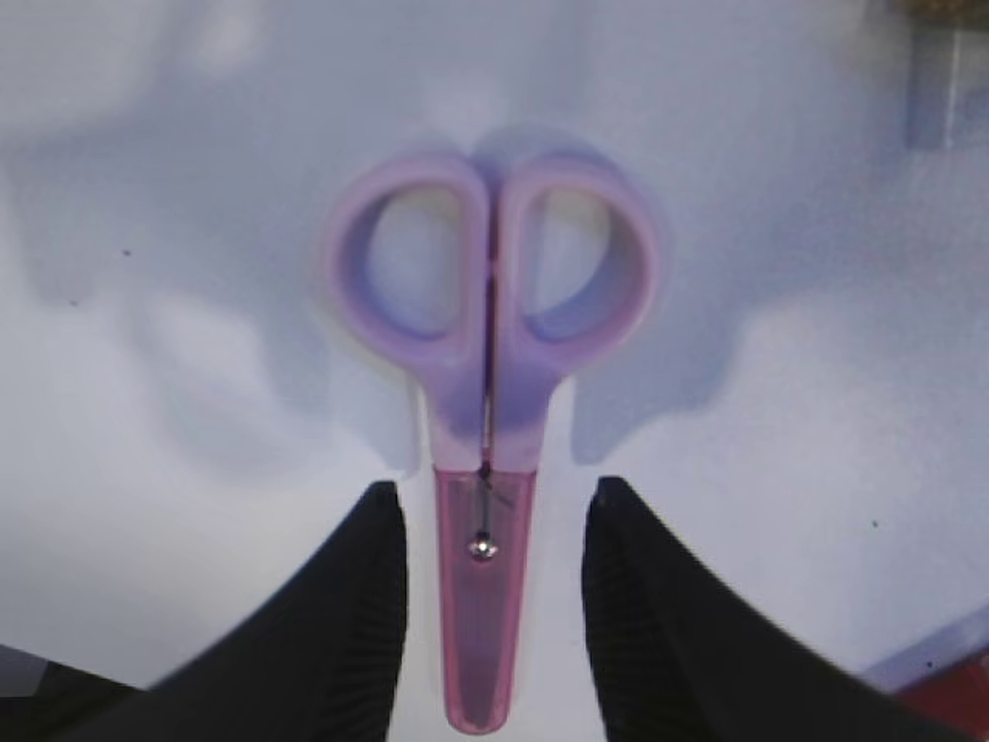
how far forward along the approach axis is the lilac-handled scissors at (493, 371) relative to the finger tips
0.016 metres.
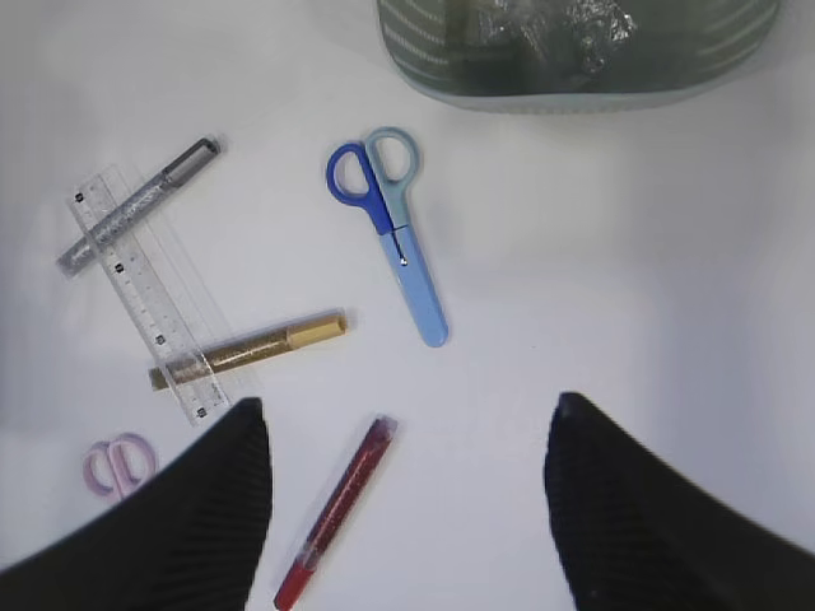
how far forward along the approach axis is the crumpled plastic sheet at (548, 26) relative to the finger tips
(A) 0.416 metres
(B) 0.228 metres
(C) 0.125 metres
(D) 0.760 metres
(B) 0.228 metres
